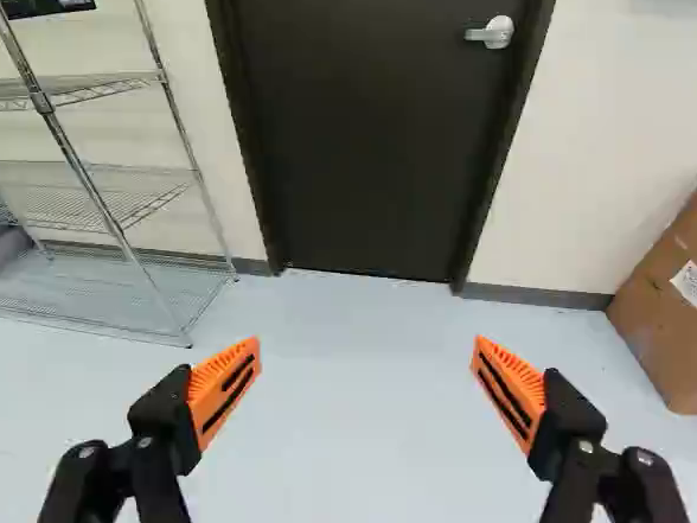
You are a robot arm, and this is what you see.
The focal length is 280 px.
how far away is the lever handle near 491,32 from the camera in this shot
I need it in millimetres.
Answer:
The range from the camera to the lever handle near 491,32 is 800mm.
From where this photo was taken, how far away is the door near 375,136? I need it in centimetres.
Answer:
Measured from the camera, the door near 375,136 is 106.4cm away.
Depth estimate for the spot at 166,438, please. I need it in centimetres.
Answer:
The spot at 166,438 has a depth from the camera of 10.6cm.
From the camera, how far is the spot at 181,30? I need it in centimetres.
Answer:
The camera is separated from the spot at 181,30 by 92.4cm.
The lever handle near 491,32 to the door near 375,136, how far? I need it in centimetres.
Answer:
From the lever handle near 491,32 to the door near 375,136 it is 44.0cm.
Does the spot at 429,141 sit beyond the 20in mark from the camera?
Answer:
yes
